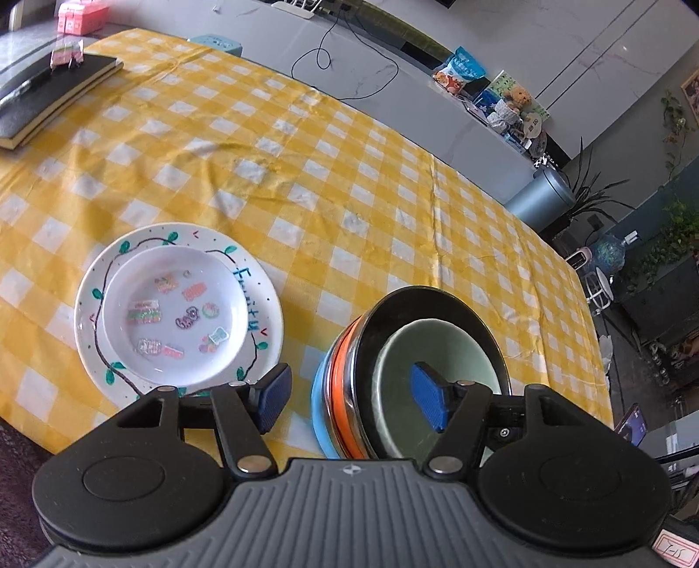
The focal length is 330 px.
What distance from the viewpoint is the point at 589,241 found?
6.410 feet

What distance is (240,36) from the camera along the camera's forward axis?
1.053 m

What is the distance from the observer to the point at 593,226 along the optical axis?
72.88 inches

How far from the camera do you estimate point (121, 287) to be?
165 millimetres

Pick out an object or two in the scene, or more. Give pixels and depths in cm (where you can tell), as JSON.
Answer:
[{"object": "black book", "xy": [53, 92]}, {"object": "desk", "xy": [306, 175], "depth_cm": 33.3}, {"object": "dark-rimmed steel bowl", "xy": [441, 306]}, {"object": "pale green bowl", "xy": [393, 376]}, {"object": "decorated plate", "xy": [262, 280], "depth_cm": 22.3}, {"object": "smaller white plate", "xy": [175, 315], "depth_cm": 18.2}]

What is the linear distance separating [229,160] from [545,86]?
1.746 m

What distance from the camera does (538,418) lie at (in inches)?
2.82

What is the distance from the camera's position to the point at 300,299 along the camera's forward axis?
255 millimetres

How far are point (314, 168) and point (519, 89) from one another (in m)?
1.545

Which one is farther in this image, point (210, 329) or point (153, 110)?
point (153, 110)

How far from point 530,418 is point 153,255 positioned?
0.711ft

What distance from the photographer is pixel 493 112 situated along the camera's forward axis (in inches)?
53.70

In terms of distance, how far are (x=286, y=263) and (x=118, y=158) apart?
0.632 ft

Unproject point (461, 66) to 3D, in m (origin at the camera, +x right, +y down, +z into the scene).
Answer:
(0.535, -1.089, 1.235)

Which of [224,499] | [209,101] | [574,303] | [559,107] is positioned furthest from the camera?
[559,107]

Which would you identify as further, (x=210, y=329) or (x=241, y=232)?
(x=241, y=232)

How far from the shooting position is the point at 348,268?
0.296m

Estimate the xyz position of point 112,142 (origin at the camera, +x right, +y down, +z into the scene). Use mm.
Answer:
(-231, -145, 227)
